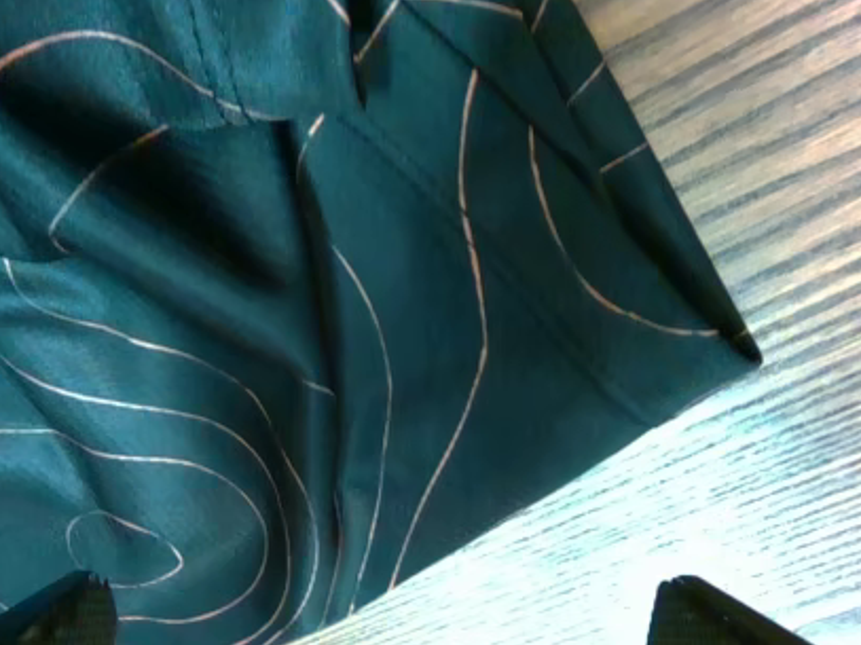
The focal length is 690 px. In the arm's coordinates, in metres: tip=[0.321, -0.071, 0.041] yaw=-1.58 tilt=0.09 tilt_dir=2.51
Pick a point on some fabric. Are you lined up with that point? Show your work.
Fabric: at (214, 284)
Going straight down, the gripper lands at: (394, 421)
Error right in the image ≈ -0.030 m
Error up in the image ≈ 0.032 m
Image right, in the arm's axes = (cos(yaw), sin(yaw)) = (cos(-1.58), sin(-1.58)) = (-0.009, -1.000)
Image up, in the arm's axes = (-sin(yaw), cos(yaw)) = (1.000, -0.009)
Move = error right × image right + error up × image up = -0.030 × (-0.009, -1.000) + 0.032 × (1.000, -0.009) = (0.032, 0.030) m
Goal = tip + move = (0.321, -0.071) + (0.032, 0.030) = (0.353, -0.041) m
Distance to move = √(0.032² + 0.030²) = 0.044 m
Lined up (within 0.02 m)? 0.044 ≥ 0.02, so no
